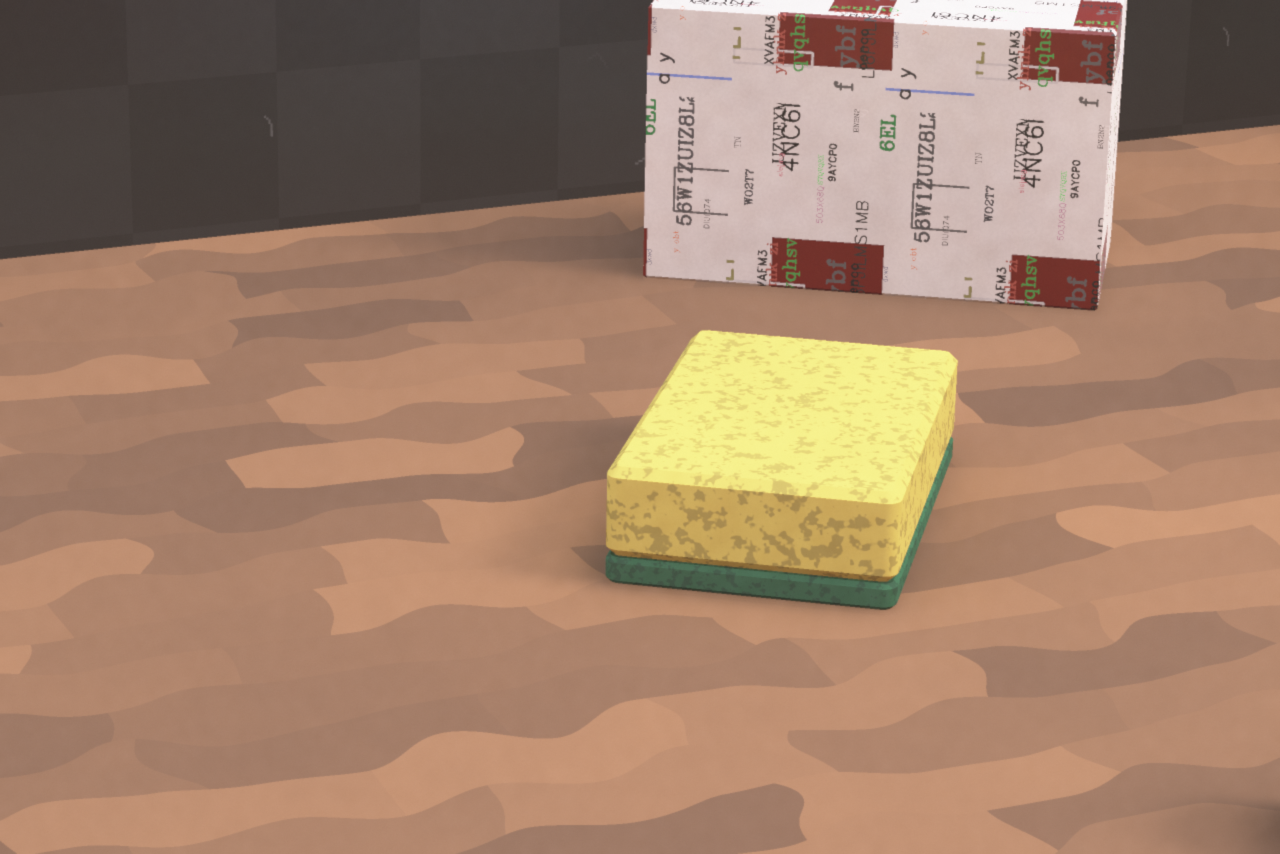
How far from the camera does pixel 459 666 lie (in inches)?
27.91

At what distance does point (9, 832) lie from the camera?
637 mm

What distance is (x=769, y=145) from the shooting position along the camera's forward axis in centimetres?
93.1

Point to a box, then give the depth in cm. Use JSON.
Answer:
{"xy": [885, 146], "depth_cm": 92.6}

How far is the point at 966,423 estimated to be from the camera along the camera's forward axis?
84.8 centimetres

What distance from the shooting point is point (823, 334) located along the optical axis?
35.79 inches

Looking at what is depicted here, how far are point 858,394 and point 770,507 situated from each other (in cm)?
6.1

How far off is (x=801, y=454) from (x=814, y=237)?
19.5cm

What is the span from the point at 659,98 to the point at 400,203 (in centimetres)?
20.7

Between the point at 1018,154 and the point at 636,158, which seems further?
the point at 636,158

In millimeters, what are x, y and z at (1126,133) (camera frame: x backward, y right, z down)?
(-1225, 169, -102)

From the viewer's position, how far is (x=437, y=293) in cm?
93.5

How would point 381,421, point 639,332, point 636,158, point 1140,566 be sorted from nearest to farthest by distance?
point 1140,566
point 381,421
point 639,332
point 636,158

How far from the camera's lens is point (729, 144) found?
0.93 m

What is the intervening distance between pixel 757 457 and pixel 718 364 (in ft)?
0.20

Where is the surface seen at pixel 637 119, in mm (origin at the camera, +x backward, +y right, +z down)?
(-1147, -1, -100)

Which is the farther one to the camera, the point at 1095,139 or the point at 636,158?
the point at 636,158

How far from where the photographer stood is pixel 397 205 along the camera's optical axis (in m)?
1.12
